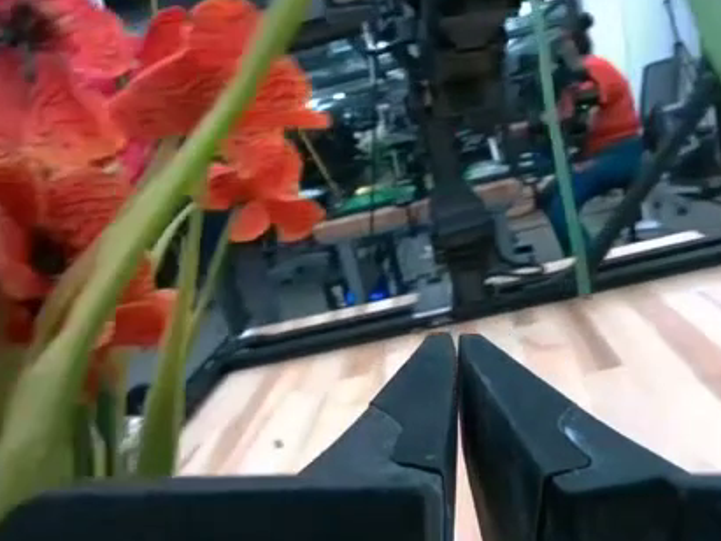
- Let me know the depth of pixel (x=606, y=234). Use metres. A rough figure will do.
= 0.72
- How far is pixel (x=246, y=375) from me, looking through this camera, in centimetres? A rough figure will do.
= 79
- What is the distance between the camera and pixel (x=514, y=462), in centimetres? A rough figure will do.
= 7
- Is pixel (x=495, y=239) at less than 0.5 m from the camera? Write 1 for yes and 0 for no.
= 0
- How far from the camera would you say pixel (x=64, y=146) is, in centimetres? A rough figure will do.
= 9
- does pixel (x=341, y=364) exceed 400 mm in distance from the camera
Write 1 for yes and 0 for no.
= 1
